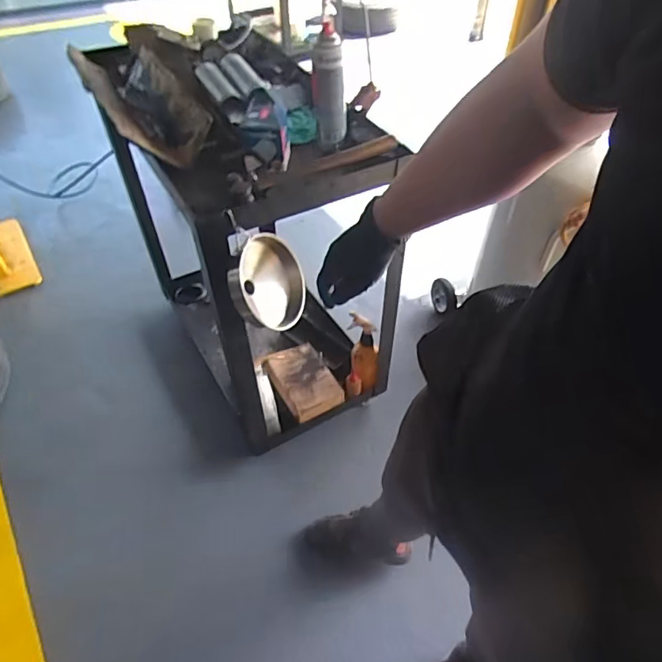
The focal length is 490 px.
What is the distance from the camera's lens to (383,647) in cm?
112.6

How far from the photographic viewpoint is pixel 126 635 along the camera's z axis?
1.173 meters

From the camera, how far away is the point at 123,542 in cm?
134.0

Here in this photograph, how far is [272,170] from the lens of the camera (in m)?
1.007

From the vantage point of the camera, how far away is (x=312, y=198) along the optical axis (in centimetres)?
91.2

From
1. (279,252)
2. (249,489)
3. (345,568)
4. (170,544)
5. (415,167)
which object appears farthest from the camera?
(249,489)

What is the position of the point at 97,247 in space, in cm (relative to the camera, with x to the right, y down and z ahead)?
(-101.8, -35.7, 225.8)

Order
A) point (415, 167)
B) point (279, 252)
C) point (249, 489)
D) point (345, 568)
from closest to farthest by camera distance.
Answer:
point (415, 167) < point (279, 252) < point (345, 568) < point (249, 489)

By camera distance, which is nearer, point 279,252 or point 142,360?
point 279,252

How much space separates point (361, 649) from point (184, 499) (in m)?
0.654

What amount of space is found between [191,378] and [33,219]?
1.163m

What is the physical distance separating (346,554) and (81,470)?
2.575ft

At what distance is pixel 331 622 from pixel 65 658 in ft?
2.012

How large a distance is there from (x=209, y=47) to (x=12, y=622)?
1.452 meters

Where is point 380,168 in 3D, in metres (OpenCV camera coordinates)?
(0.095, -0.306, 0.951)

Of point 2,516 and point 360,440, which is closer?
point 2,516

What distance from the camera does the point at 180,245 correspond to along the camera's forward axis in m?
1.835

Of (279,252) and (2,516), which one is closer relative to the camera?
(279,252)

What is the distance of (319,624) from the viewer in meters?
1.175

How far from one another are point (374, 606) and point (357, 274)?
93.6cm

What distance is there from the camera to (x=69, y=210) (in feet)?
7.374

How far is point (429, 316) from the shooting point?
1.797 m

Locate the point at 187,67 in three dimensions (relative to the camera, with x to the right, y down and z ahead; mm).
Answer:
(-358, -662, 1322)
